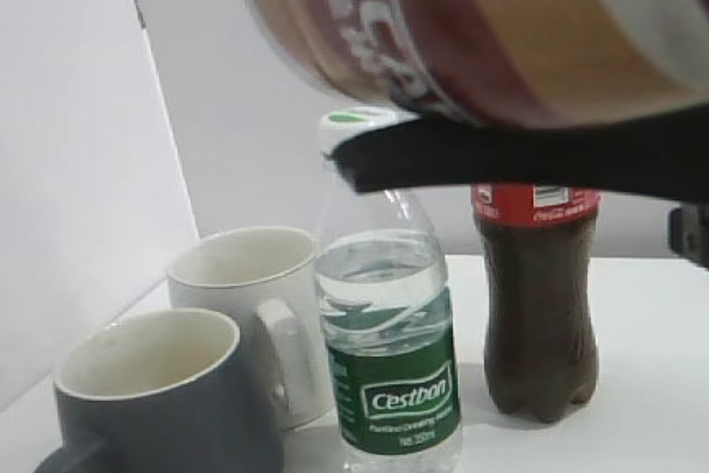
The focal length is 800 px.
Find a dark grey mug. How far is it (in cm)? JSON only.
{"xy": [153, 437], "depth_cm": 32.8}
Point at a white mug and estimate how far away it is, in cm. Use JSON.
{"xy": [258, 312], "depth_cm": 40.4}
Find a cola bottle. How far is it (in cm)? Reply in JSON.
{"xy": [537, 306], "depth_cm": 40.2}
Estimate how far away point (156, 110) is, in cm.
63.8
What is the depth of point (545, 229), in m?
0.38
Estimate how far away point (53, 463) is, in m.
0.31
